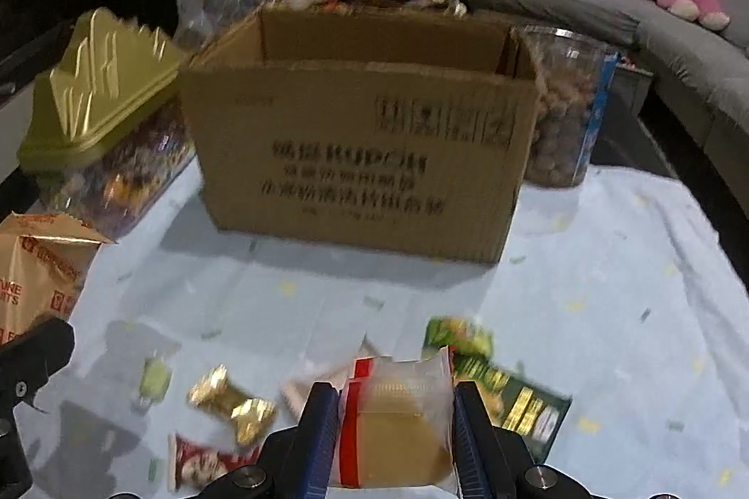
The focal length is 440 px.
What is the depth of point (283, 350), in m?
0.27
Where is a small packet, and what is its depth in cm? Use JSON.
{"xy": [195, 465], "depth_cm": 19.9}
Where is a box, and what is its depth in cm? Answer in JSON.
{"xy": [380, 129], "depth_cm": 25.3}
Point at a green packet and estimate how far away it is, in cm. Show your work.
Location: (467, 338)
Endpoints: (425, 336), (493, 339)
Size in the image = √((493 - 425)² + (339 - 336)²) = 68 px
Physical size ≈ 4.4 cm
Depth = focal length × physical size / size in the image = 440 × 4.4 / 68 = 28.5 cm
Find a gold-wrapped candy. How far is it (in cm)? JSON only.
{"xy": [250, 414], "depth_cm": 22.9}
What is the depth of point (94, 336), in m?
0.27
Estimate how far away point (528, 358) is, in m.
0.27
